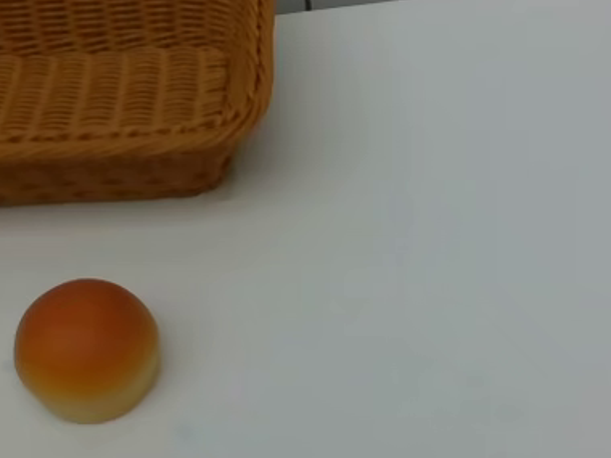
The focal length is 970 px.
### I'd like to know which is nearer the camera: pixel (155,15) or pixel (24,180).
Pixel (24,180)

